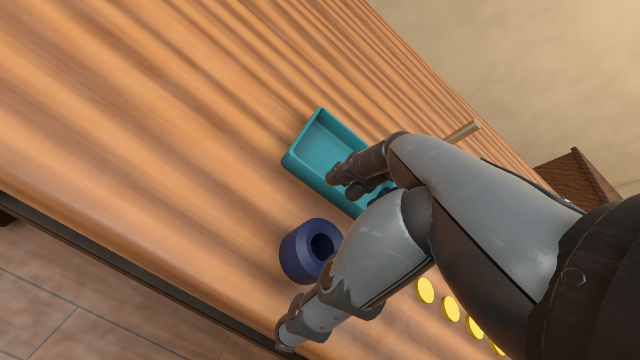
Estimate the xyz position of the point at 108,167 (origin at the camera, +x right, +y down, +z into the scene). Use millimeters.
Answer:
(-166, -10, 193)

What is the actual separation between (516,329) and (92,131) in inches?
10.91

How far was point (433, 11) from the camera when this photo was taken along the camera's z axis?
242.2 cm

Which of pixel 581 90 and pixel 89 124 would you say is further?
pixel 581 90

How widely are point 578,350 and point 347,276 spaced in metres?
0.065

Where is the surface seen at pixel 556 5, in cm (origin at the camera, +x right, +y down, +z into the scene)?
(204.1, -150.6, 212.3)

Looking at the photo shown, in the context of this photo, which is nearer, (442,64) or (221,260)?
(221,260)

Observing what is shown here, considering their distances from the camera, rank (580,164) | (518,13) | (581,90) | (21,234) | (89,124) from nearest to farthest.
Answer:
(89,124) → (21,234) → (580,164) → (518,13) → (581,90)

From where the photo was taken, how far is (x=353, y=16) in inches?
25.38

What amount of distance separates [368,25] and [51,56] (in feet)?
2.206

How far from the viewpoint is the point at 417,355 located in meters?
0.270

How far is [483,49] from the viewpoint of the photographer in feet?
8.187

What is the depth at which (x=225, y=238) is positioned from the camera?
0.709ft

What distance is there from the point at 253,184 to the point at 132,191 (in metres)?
0.100

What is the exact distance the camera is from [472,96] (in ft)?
9.255

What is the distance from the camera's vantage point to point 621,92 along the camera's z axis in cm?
237.0

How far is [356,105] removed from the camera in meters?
0.444

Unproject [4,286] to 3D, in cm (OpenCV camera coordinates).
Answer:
(-80.5, 27.2, 62.8)

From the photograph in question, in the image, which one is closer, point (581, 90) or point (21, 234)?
point (21, 234)

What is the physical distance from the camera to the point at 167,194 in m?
0.207

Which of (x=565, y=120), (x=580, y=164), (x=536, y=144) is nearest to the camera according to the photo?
(x=580, y=164)

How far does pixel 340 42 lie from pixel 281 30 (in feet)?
0.519

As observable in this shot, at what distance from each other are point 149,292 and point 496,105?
11.386ft
